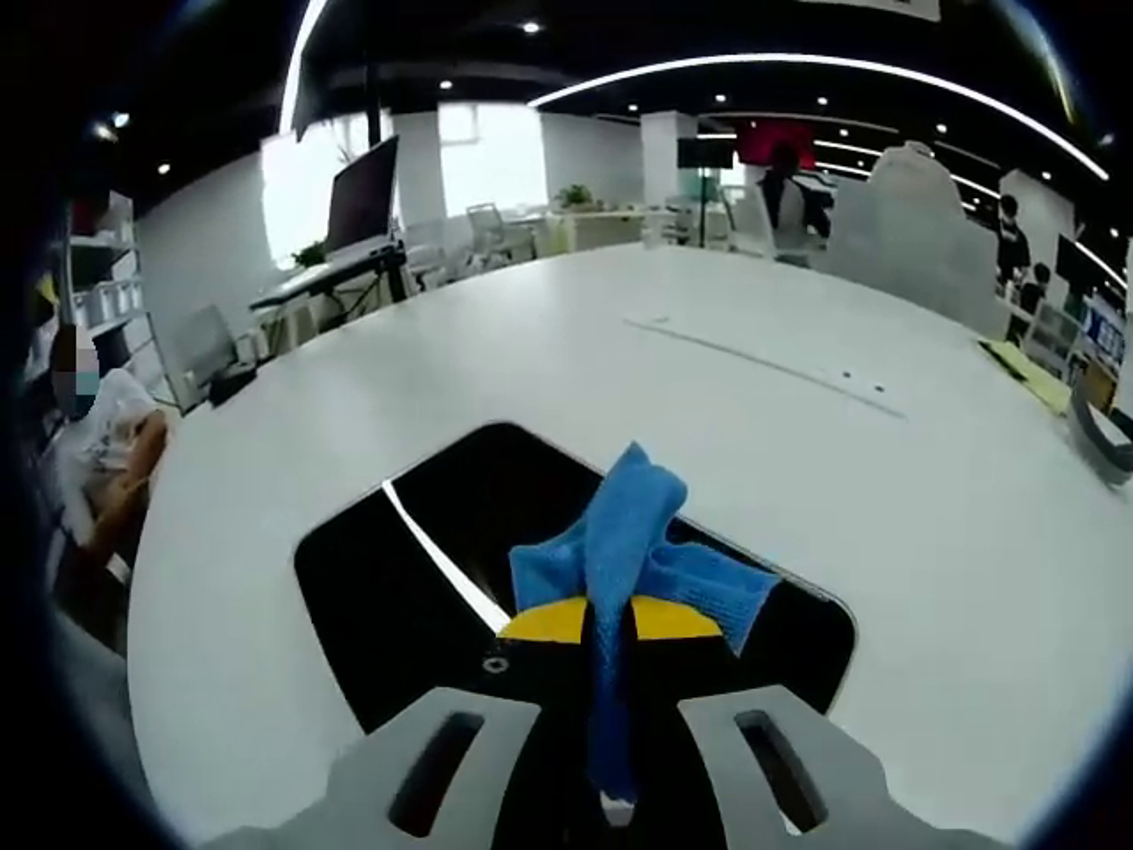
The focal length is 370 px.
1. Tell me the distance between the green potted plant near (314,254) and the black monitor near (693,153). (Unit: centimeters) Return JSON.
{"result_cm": 342.9}
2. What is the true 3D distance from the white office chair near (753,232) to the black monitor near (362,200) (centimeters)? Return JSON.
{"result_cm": 179.2}
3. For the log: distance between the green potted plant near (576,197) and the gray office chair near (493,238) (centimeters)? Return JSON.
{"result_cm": 101.7}
